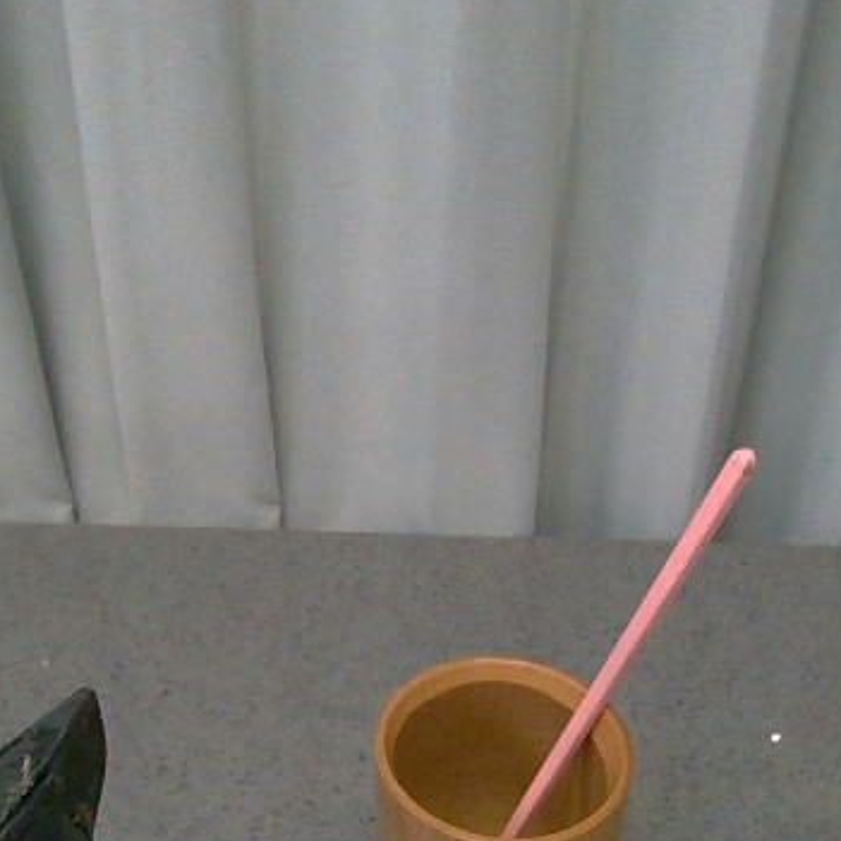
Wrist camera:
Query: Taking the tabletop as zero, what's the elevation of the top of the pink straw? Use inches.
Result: Approx. 8.4 inches
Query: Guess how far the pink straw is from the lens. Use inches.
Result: Approx. 11.3 inches
